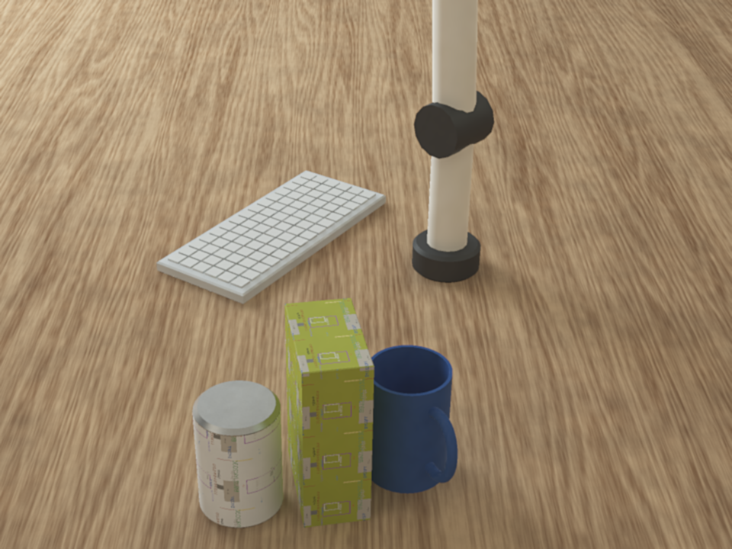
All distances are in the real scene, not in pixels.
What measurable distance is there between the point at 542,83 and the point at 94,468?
1.111 meters

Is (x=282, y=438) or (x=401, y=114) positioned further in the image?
(x=401, y=114)

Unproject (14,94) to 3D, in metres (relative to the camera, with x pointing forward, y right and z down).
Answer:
(1.815, -0.558, -0.286)

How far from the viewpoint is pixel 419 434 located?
1001 mm

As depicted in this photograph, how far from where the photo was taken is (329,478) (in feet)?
3.186

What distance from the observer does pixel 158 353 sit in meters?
1.216

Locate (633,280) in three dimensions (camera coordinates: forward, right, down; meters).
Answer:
(1.360, 0.317, 0.007)

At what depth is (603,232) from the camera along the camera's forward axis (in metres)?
1.459

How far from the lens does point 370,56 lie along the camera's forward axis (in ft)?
6.507

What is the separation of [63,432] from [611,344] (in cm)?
58.0

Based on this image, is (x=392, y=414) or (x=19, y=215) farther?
(x=19, y=215)

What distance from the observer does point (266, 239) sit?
4.573 feet

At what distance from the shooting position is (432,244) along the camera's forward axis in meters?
1.345

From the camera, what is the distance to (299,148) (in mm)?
1660

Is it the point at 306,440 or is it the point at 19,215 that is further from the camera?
the point at 19,215

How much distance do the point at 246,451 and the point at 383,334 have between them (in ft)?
1.112

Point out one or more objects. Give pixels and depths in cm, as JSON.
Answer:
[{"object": "can", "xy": [239, 453], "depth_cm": 94.5}, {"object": "mug", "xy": [412, 419], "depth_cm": 99.1}]

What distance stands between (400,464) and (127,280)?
1.557 feet
